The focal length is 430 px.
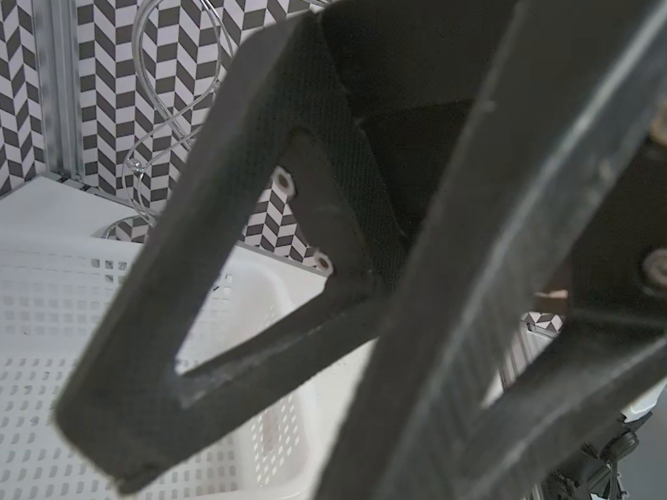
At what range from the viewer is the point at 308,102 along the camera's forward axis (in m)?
0.086

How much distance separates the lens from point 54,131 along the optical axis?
671 millimetres

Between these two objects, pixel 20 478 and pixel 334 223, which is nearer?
pixel 334 223

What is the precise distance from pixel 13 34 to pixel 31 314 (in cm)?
31.2

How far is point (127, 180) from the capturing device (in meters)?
0.729

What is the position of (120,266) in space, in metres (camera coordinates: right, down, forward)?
(-0.199, 0.019, 0.451)

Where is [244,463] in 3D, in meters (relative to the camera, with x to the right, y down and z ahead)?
(-0.082, 0.193, 0.410)

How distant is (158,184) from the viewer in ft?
2.374

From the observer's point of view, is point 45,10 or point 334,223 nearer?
point 334,223

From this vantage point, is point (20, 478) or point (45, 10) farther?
point (45, 10)

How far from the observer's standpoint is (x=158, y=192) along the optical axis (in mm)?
729

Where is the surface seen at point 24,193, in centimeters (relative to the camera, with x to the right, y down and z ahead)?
(-39.2, -6.2, 63.9)

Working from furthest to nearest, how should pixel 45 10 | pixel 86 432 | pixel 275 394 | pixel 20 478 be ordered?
1. pixel 45 10
2. pixel 20 478
3. pixel 275 394
4. pixel 86 432

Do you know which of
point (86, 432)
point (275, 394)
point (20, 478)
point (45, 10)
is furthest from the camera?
point (45, 10)

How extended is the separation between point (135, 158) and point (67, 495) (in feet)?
1.549

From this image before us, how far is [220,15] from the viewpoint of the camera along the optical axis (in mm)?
608

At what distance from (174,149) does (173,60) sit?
0.114m

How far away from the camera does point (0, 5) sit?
546mm

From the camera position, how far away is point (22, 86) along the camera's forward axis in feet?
1.980

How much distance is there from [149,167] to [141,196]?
0.048 m

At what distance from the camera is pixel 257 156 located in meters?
0.077

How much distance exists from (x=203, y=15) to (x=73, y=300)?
37.0 cm

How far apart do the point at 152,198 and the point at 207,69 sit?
212mm
